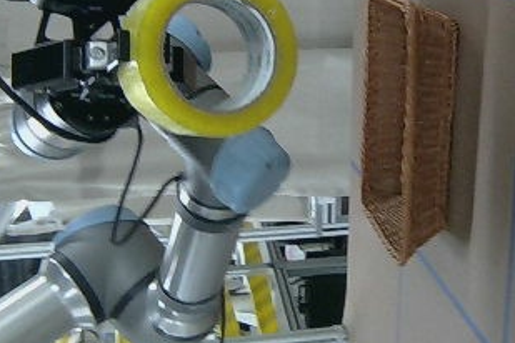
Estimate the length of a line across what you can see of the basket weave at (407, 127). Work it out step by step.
Actual size ~ 32.3 cm
Opposite edges: (400, 263), (414, 4)
Size in pixels = sqrt((414 - 400)**2 + (263 - 4)**2) = 259 px
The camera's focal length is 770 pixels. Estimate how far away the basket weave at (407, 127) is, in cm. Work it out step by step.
Depth = focal length * actual size / size in pixels = 770 * 32.3 / 259 = 96.0 cm
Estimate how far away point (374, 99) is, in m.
1.113
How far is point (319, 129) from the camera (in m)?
2.062
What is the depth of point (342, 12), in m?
2.007
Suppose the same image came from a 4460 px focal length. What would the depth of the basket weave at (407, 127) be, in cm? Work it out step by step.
Depth = focal length * actual size / size in pixels = 4460 * 32.3 / 259 = 556.2 cm
